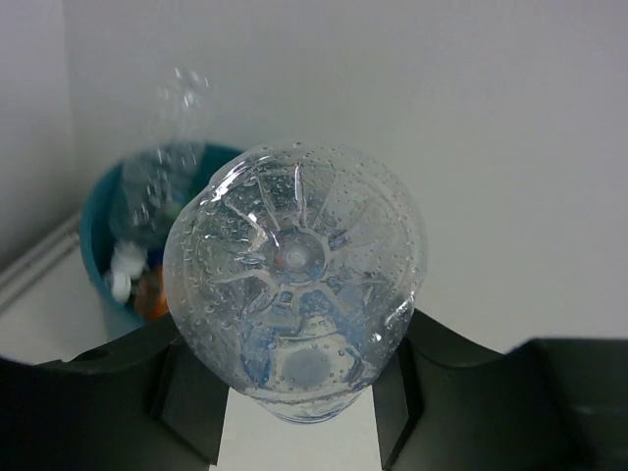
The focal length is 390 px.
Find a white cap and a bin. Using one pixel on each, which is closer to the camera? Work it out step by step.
White cap: at (130, 257), depth: about 40.3 cm
Bin: at (96, 239), depth: about 35.4 cm
Depths: 35.4 < 40.3
Closer to the camera: bin
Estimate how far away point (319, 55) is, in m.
0.418
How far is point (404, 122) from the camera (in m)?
0.437
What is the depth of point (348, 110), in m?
0.448
